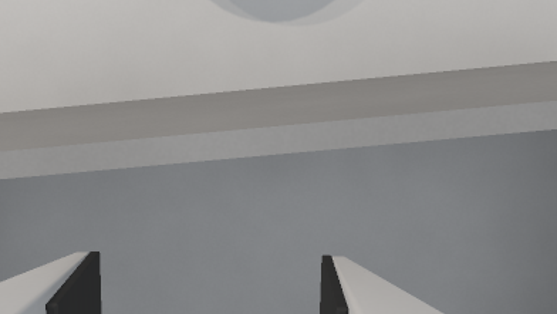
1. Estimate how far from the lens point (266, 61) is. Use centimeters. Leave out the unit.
18.9
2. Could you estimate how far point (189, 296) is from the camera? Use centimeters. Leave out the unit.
20.3
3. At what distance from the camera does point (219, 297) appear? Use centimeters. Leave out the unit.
20.3
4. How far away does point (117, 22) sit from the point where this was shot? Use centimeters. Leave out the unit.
18.7
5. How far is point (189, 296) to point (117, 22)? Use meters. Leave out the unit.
0.095
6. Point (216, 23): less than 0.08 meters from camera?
no
